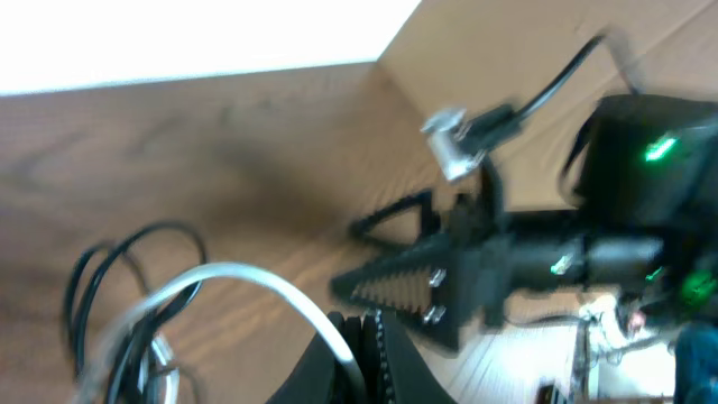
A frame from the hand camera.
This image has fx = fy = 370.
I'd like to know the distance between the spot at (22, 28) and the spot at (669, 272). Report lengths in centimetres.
approximately 55.1 centimetres
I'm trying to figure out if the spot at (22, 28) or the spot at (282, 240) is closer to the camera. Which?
the spot at (22, 28)
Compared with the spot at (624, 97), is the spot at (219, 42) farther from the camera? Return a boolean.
true
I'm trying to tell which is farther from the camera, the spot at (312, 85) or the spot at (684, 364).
the spot at (684, 364)
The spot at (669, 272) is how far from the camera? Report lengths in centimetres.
approximately 21.5 centimetres
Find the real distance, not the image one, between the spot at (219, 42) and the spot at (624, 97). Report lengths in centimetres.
approximately 49.7 centimetres
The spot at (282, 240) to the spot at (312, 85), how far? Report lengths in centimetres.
approximately 37.0 centimetres
